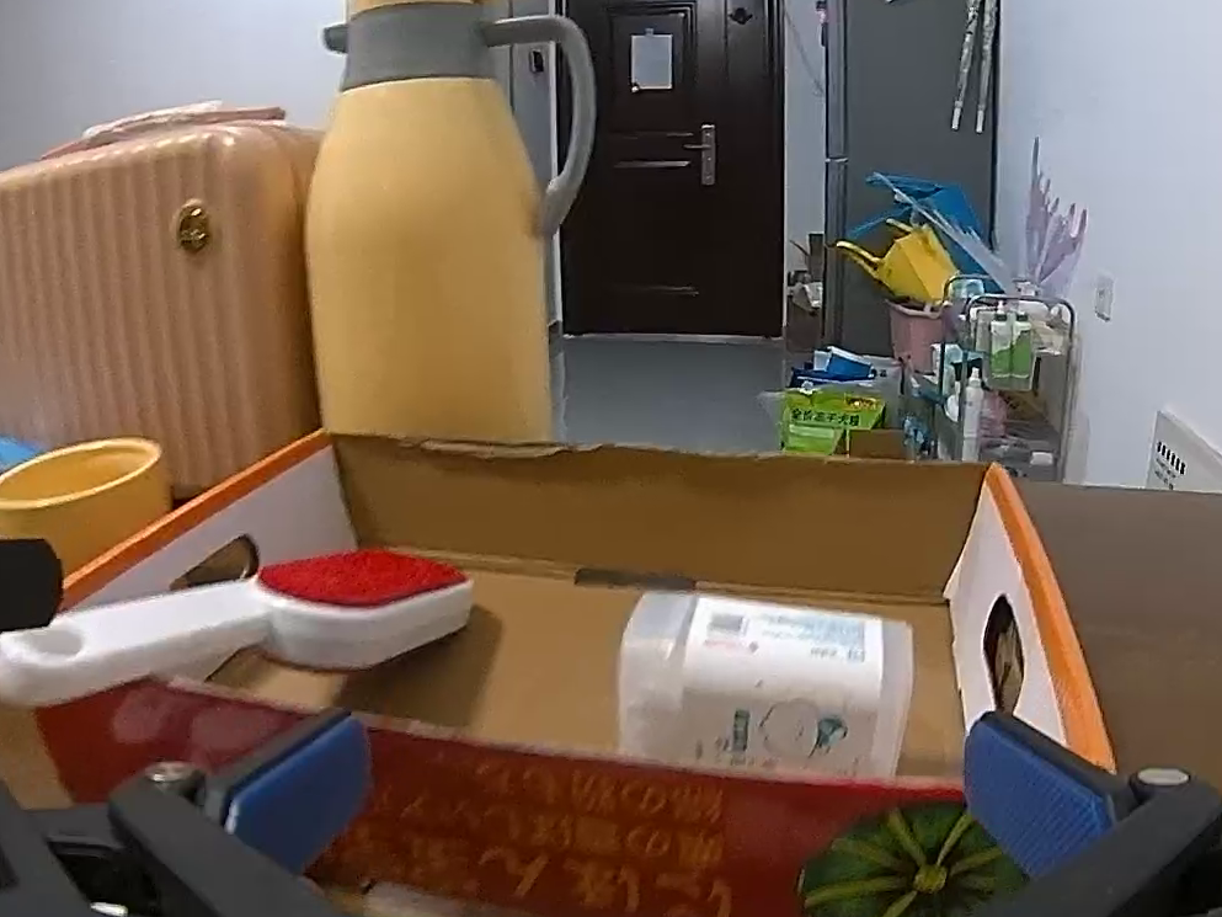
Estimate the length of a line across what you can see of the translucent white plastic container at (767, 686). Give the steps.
True size ≈ 8.3 cm
Edge pixels: (617, 671), (911, 701)
Apparent size = sqrt((911 - 617)^2 + (701 - 671)^2) = 296 px
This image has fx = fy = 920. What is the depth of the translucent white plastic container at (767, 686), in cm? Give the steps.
Distance from the camera = focal length * true size / apparent size = 920 * 8.3 / 296 = 25.8 cm
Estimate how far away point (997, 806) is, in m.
0.12
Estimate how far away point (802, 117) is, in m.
4.22
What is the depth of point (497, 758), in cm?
20.4
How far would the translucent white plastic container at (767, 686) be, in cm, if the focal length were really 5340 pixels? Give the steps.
Distance from the camera = focal length * true size / apparent size = 5340 * 8.3 / 296 = 149.7 cm
